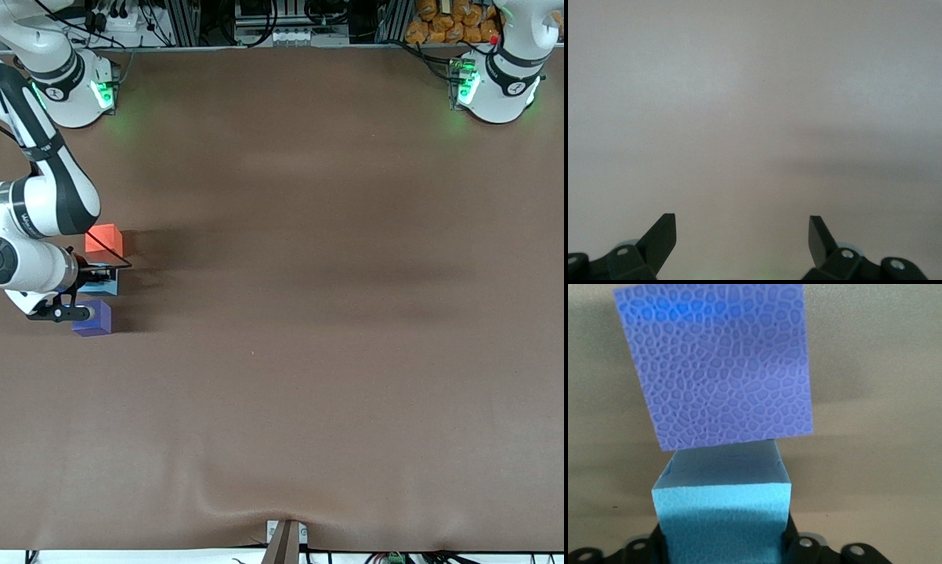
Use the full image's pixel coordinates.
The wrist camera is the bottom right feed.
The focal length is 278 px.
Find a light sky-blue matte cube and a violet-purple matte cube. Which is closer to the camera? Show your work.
Light sky-blue matte cube: at (722, 522), depth ≈ 12.0 cm
Violet-purple matte cube: at (715, 358), depth ≈ 9.2 cm
Depths: 9.2 < 12.0
Answer: violet-purple matte cube
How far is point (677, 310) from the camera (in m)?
0.087
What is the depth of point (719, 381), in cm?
9.5
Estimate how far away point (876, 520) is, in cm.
19.5
